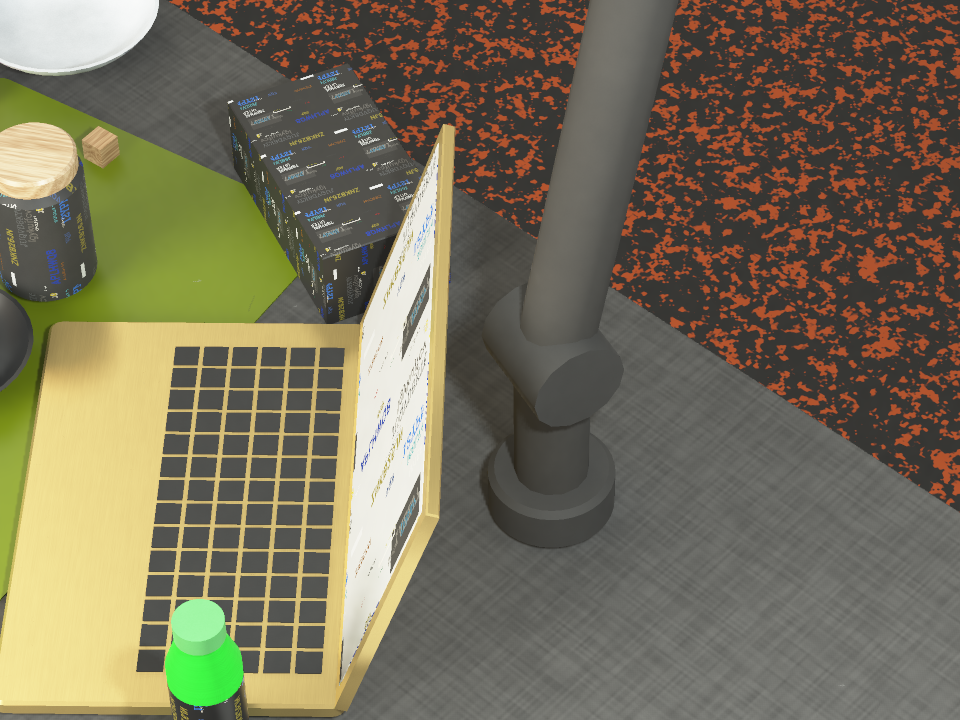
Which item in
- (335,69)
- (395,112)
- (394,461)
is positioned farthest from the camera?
(395,112)

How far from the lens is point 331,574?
189.2 cm

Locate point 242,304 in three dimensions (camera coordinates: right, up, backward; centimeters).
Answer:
(-15.9, 3.7, -206.2)

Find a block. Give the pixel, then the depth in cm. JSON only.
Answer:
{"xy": [100, 147], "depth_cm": 214.0}

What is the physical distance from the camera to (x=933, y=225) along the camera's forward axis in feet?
10.832

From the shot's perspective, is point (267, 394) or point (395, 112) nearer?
point (267, 394)

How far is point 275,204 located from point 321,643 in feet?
1.159

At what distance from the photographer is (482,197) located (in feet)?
10.953

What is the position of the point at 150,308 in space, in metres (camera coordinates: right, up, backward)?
(-0.220, 0.034, -2.060)

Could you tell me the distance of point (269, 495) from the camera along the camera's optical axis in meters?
1.933

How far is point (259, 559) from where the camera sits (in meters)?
1.899

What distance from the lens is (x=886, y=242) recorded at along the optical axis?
3285 mm

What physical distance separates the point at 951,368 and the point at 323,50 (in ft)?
2.708

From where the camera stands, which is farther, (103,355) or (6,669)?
(103,355)

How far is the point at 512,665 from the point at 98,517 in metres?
0.279

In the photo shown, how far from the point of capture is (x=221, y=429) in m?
1.972

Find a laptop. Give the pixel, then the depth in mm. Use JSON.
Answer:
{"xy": [233, 491], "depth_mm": 1936}

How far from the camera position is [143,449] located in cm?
196.1

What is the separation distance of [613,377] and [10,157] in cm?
44.2
